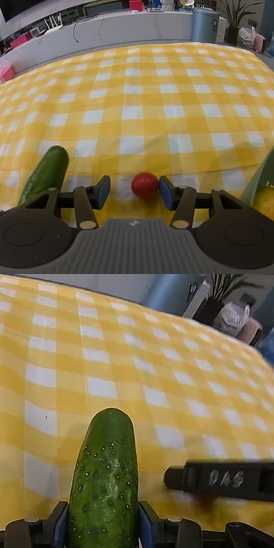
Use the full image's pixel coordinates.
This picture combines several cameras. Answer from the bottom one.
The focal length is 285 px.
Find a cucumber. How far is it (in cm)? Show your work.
Location: (104, 491)
Opposite edges: (69, 497), (137, 497)
Size in pixels = 137 - 69 = 68 px
Real size: about 3.4 cm
Distance = focal length * real size / size in pixels = 285 * 3.4 / 68 = 14.2 cm
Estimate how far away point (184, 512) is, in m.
0.221
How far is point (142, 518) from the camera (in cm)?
12.7
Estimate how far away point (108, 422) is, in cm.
17.0
